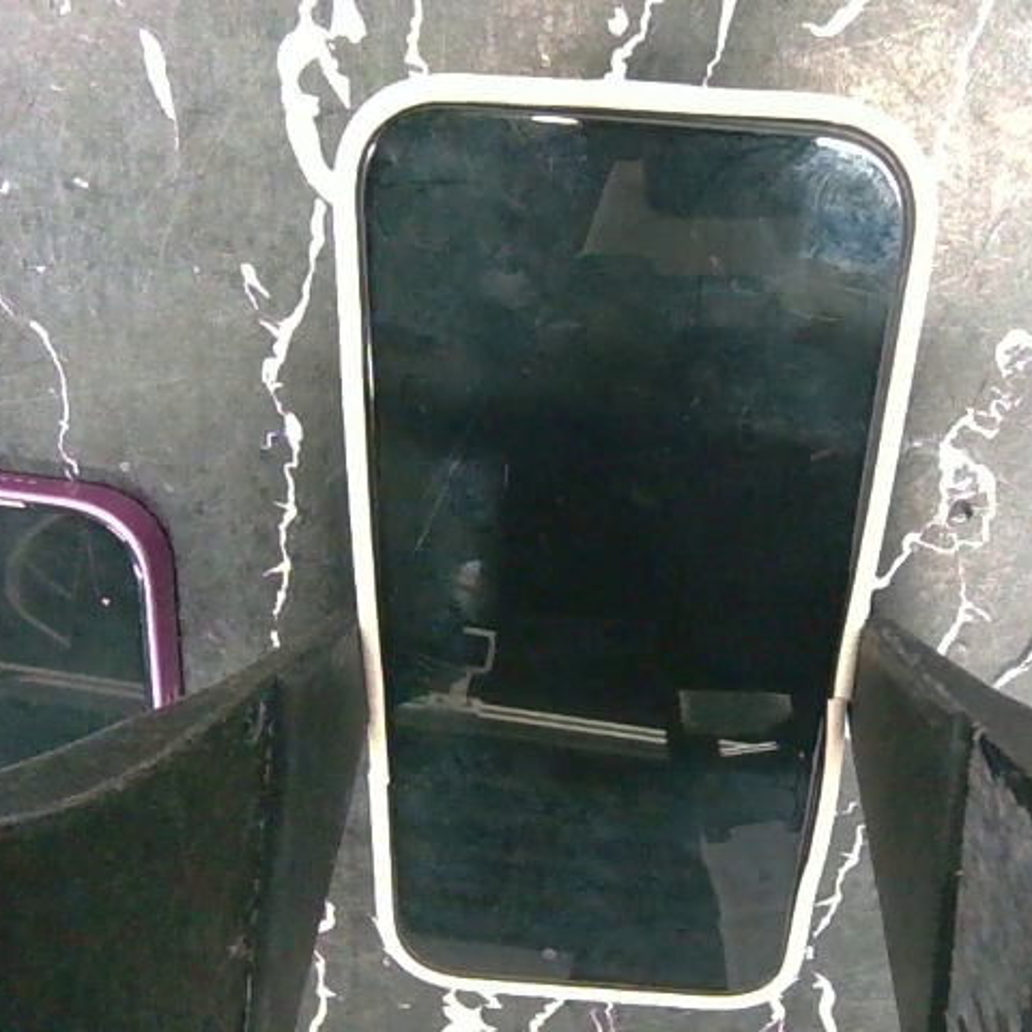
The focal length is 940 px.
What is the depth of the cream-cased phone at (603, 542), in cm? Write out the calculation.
Physical span ≈ 7.6 cm
Edges: (350, 525), (878, 561)
Span in pixels = √((878 - 350)² + (561 - 525)²) = 529 px
Depth = focal length × physical span / span in pixels = 940 × 7.6 / 529 = 13.5 cm
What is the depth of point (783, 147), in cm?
11.4
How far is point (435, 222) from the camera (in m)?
0.118
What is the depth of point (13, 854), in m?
0.063
